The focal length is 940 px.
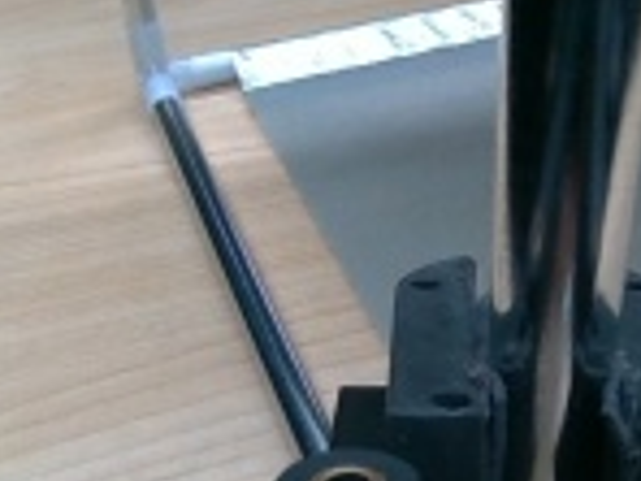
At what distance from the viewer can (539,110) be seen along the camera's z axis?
7.4 centimetres

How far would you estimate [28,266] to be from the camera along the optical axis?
0.872ft

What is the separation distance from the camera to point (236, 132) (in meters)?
0.31

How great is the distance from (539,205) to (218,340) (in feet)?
0.54

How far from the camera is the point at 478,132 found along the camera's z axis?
30.2cm

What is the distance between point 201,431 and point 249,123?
0.13 meters

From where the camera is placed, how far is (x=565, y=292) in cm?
7.9

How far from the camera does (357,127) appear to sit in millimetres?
309

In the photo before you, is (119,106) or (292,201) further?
(119,106)

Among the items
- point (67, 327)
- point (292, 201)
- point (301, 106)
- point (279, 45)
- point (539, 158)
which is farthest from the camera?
point (279, 45)

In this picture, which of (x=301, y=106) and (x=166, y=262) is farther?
(x=301, y=106)

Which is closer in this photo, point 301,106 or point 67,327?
point 67,327

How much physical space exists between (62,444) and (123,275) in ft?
0.19

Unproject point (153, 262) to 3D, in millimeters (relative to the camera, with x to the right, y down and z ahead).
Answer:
(-44, 6, 262)

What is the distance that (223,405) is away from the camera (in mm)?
217

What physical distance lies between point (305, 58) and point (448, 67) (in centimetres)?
5.3

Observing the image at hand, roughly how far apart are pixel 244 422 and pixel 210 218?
77 millimetres

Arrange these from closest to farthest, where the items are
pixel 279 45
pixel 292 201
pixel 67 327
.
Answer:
pixel 67 327 < pixel 292 201 < pixel 279 45

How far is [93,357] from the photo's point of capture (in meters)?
0.23

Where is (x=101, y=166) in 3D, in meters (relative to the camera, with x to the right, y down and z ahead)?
(-0.067, -0.022, 0.303)

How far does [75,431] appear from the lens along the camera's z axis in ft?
0.71

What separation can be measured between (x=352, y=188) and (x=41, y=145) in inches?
4.20

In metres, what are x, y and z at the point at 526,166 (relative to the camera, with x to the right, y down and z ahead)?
(0.017, -0.006, 0.076)
